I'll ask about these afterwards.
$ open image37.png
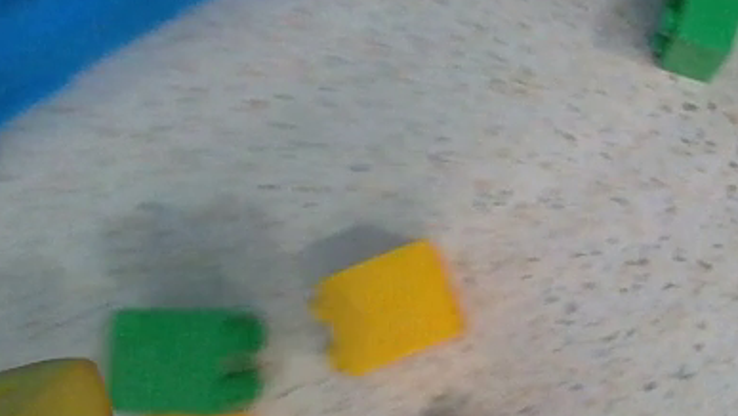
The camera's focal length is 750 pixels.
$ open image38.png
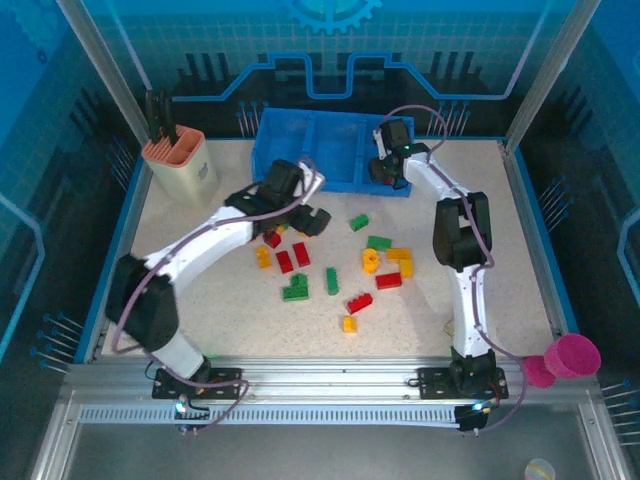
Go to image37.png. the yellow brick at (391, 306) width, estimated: 1.6 inches
